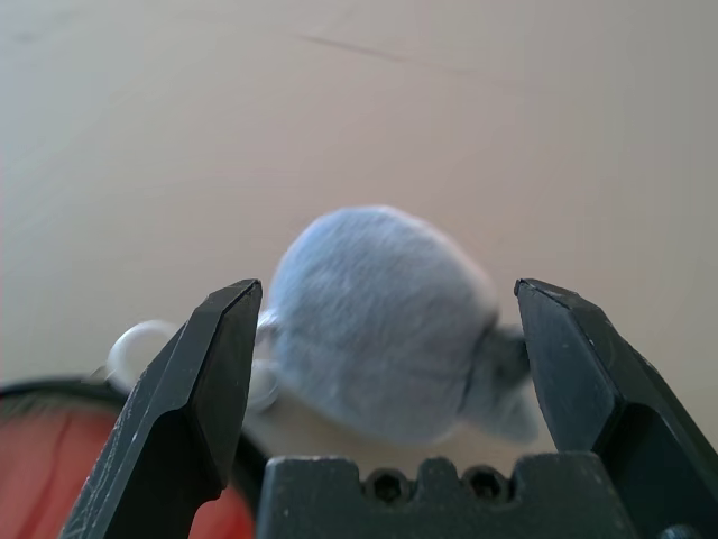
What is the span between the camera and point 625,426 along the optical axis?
0.077m

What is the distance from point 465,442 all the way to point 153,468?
13.3 centimetres

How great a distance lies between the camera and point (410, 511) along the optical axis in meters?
0.056

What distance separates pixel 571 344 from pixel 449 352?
4.1 centimetres

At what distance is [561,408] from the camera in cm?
9.4

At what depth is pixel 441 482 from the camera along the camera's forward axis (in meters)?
0.061

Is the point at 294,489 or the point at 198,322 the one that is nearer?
the point at 294,489

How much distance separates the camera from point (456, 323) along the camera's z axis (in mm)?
127

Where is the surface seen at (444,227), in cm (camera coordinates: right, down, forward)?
(5.1, -2.3, 24.7)

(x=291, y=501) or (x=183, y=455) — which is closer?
(x=291, y=501)

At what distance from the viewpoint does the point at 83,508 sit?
61 millimetres

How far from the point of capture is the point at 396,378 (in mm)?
132

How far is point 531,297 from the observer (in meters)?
0.115

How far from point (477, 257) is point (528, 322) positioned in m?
0.120

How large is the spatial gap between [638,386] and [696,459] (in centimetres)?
1.4

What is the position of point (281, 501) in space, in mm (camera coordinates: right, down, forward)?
(-9, 30, 56)

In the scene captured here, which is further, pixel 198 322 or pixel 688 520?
pixel 198 322

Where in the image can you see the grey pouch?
(383, 327)
